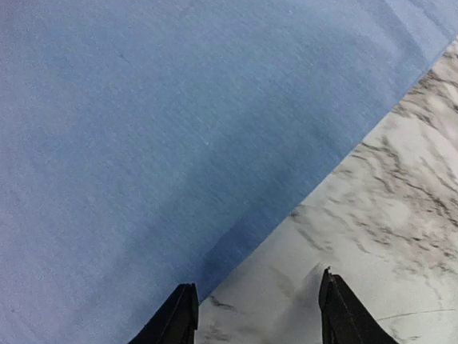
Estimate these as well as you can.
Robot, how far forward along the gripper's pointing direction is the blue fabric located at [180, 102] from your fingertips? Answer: 0.046 m
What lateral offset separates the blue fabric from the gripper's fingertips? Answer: Left 0.029 m
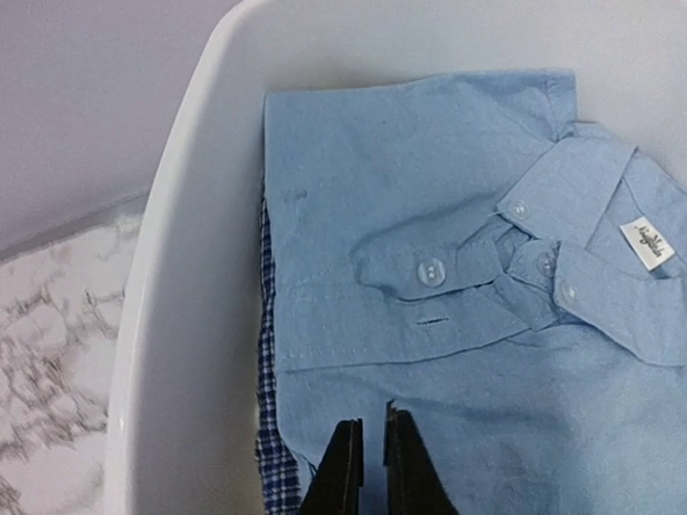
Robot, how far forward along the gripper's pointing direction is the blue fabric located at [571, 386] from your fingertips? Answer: 0.032 m
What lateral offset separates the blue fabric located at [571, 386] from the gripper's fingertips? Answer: Right 0.081 m
